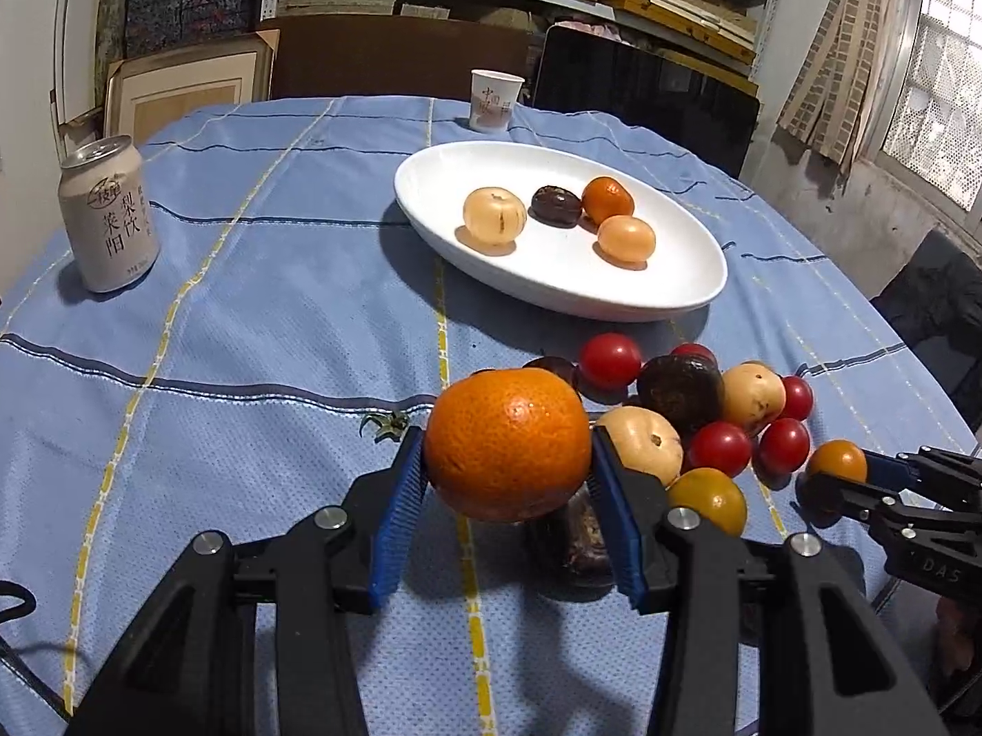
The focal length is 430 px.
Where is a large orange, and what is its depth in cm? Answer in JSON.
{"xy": [509, 437], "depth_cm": 9.9}
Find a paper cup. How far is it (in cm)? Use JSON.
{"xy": [494, 92], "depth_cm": 49.0}
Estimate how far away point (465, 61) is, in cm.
116.9
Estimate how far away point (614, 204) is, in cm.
32.0
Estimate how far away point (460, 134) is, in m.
0.506
